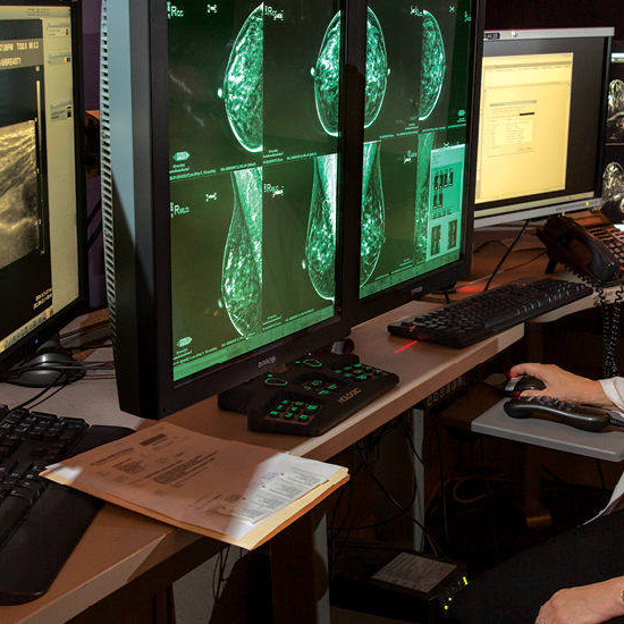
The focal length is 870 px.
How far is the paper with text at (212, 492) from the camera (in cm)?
105.3
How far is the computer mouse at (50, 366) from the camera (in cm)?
142.7
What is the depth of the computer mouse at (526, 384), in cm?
176.2
